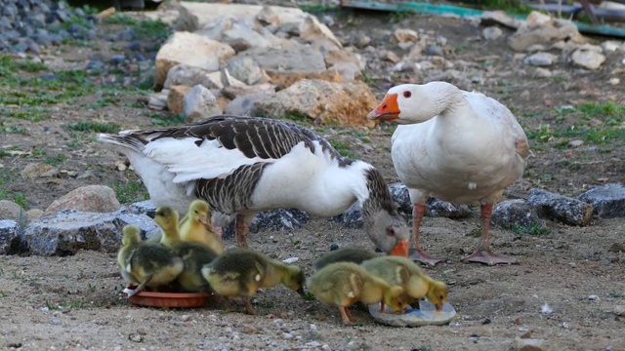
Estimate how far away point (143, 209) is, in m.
8.344
